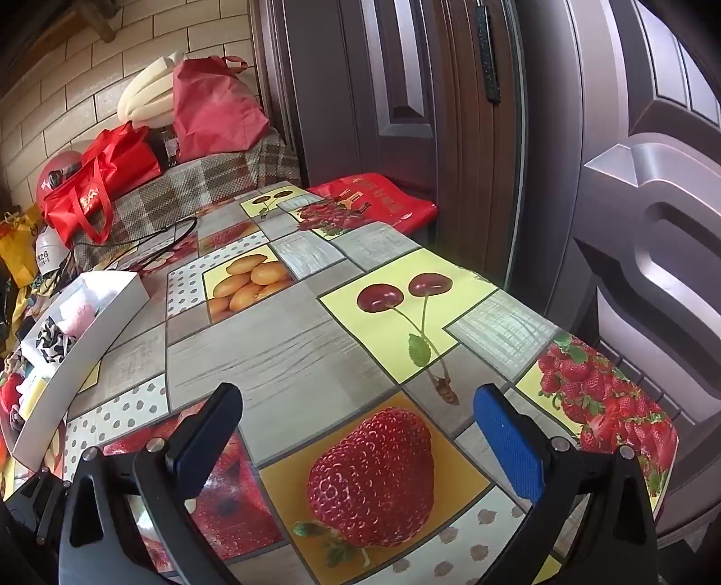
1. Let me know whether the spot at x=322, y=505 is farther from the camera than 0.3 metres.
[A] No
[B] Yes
[A]
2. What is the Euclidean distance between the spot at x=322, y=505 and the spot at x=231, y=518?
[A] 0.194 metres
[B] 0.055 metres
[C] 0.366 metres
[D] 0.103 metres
[B]
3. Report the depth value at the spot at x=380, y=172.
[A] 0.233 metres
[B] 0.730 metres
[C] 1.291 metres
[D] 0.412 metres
[B]
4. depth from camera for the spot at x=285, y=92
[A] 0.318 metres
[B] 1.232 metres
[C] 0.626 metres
[C]
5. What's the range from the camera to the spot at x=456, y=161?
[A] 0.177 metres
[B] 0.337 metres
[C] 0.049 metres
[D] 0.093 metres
[B]
